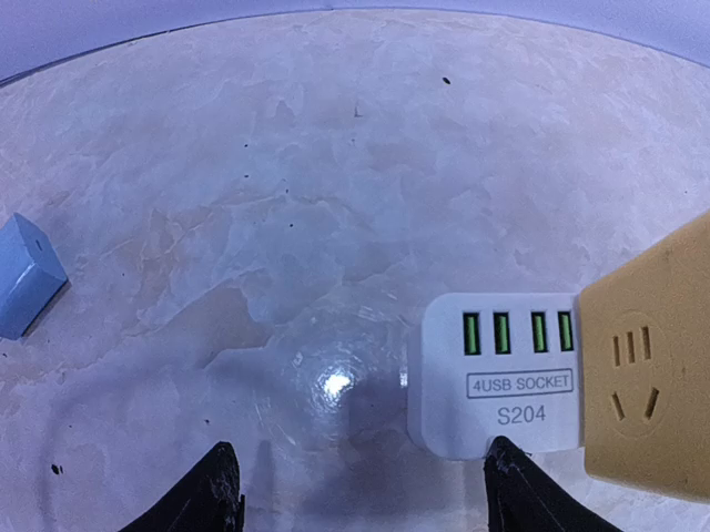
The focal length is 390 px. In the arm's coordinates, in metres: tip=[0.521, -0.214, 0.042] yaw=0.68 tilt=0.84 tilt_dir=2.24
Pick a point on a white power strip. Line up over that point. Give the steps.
White power strip: at (494, 357)
Where the gripper would land: (359, 450)
Gap right in the image ≈ 0.038 m
Gap up in the image ≈ 0.027 m
Image right, in the arm's axes = (cos(yaw), sin(yaw)) = (cos(0.68), sin(0.68)) = (0.778, 0.629)
Image up, in the arm's axes = (-sin(yaw), cos(yaw)) = (-0.629, 0.778)
Move = gap right · image right + gap up · image up = 0.038 · (0.778, 0.629) + 0.027 · (-0.629, 0.778) = (0.013, 0.045) m
Goal = tip + move = (0.521, -0.214) + (0.013, 0.045) = (0.534, -0.169) m
Length of the move = √(0.013² + 0.045²) = 0.047 m
Already lined up (within 0.02 m)? 0.047 ≥ 0.02, so no
